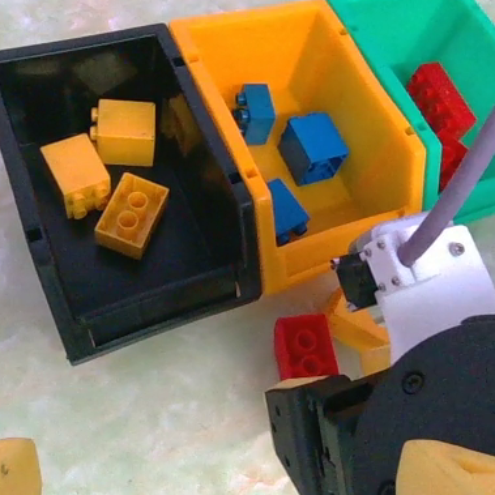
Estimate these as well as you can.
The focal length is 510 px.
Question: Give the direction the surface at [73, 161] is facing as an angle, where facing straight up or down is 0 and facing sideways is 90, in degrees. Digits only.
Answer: 1

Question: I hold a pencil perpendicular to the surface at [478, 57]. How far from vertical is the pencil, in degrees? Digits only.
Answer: 87

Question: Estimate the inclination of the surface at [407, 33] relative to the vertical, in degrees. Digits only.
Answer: 5

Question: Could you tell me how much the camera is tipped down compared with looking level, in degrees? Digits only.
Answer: 61

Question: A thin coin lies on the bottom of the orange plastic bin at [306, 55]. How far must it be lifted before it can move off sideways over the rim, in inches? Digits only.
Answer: 3

